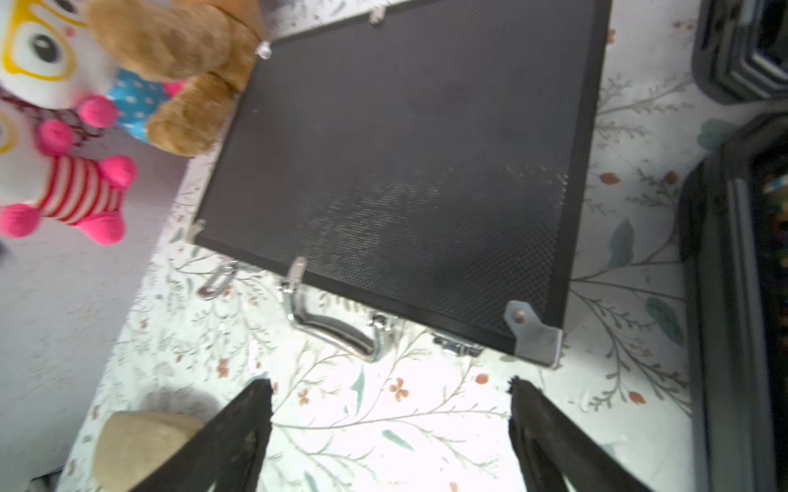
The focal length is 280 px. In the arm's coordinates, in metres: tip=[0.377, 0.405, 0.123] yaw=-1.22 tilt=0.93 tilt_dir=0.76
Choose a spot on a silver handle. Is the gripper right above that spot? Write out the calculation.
Silver handle: pixel (332, 330)
Spot straight below the gripper: (465, 378)
Offset right in the image ≈ -0.106 m
Offset up in the image ≈ 0.029 m
Image right, in the arm's axes = (cos(yaw), sin(yaw)) = (cos(-1.22), sin(-1.22)) = (0.344, -0.939)
Image up, in the arm's axes = (-sin(yaw), cos(yaw)) = (0.939, 0.344)
Move = offset right × image right + offset up × image up = -0.106 × (0.344, -0.939) + 0.029 × (0.939, 0.344) = (-0.009, 0.110) m
New position = tip + move = (0.377, 0.405) + (-0.009, 0.110) = (0.368, 0.515) m
Distance to move = √((-0.009)² + 0.110²) = 0.110 m
Lined up (within 0.02 m)? 0.110 ≥ 0.02, so no
